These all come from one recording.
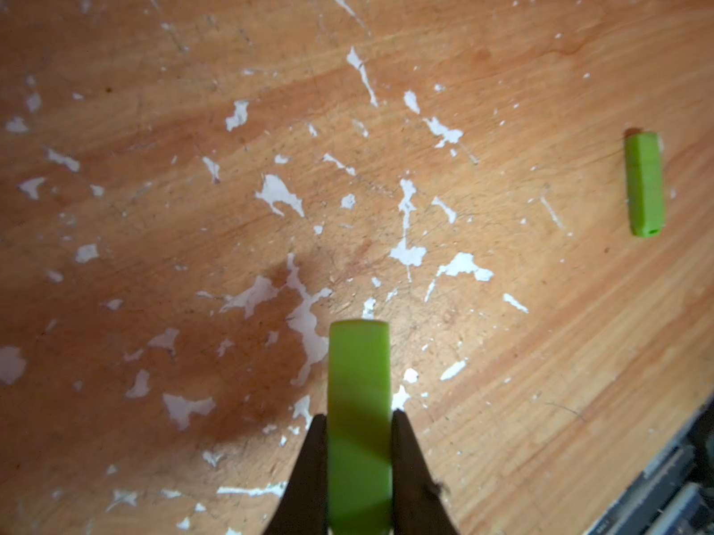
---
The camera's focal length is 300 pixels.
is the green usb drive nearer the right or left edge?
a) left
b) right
b
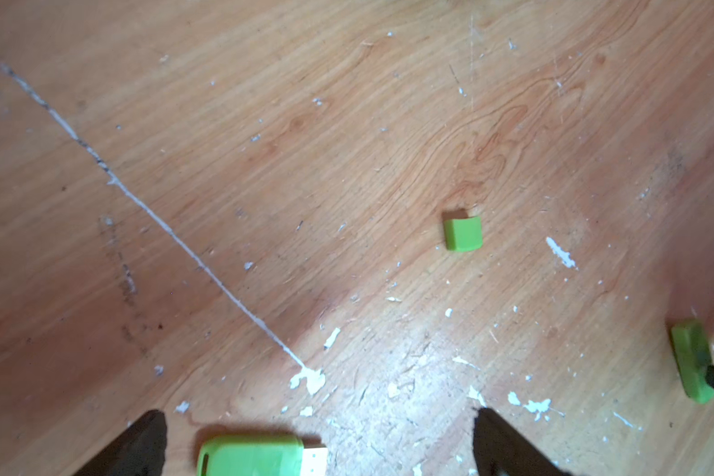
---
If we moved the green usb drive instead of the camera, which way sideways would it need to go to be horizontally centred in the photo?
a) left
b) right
b
